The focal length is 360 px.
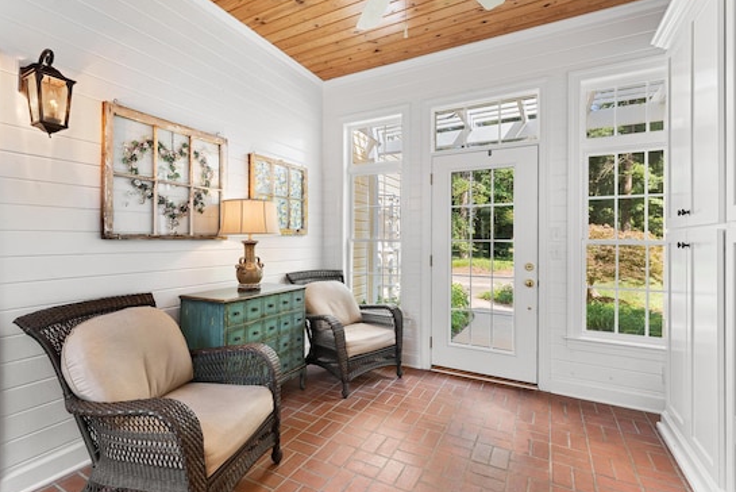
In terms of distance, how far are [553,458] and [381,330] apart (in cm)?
163

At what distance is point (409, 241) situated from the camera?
379 centimetres

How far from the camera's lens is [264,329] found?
271cm

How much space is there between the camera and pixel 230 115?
2994mm

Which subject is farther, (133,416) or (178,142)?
(178,142)

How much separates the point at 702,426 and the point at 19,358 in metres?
3.51

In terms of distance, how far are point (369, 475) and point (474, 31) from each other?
353 centimetres

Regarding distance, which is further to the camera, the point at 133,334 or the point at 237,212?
the point at 237,212

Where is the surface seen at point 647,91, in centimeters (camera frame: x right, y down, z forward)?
(223, -124, 302)

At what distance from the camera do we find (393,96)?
12.7 feet

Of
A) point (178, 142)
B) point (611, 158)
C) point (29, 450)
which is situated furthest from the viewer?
point (611, 158)

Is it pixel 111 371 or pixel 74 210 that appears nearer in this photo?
pixel 111 371

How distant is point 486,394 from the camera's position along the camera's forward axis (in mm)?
3136

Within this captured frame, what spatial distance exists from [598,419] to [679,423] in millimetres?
537

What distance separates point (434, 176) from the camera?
3687mm

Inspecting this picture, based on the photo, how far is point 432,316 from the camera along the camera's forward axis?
12.1 feet

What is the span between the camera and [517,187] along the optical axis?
132 inches

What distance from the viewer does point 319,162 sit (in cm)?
421

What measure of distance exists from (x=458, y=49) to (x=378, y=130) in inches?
43.8

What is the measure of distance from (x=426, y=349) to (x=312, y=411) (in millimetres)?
1388

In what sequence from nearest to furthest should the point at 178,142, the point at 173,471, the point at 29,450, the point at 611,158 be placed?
1. the point at 173,471
2. the point at 29,450
3. the point at 178,142
4. the point at 611,158

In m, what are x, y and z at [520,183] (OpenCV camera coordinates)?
(1.36, -0.56, 3.33)

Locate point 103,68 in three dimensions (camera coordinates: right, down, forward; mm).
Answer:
(-1575, -1055, 2105)
